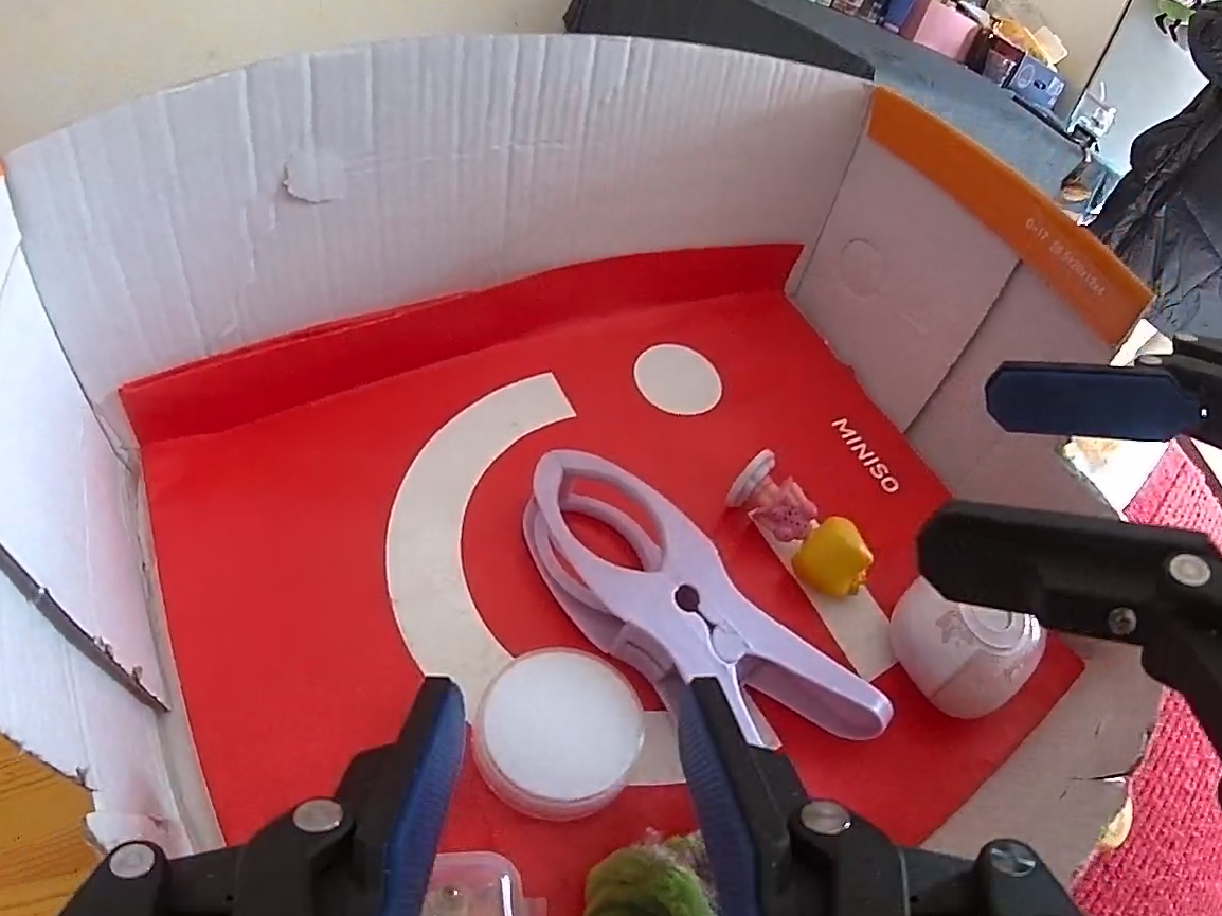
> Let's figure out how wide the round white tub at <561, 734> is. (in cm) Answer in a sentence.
A grasp on the round white tub at <561, 734> requires a jaw opening of about 3.8 centimeters.
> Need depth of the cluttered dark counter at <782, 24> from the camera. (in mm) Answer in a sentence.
The distance from the camera to the cluttered dark counter at <782, 24> is 612 millimeters.
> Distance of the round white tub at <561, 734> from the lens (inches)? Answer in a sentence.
The camera is separated from the round white tub at <561, 734> by 5.5 inches.
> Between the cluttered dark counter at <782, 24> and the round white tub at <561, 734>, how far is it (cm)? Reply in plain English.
Straight-line distance, the round white tub at <561, 734> to the cluttered dark counter at <782, 24>: 88.2 centimeters.
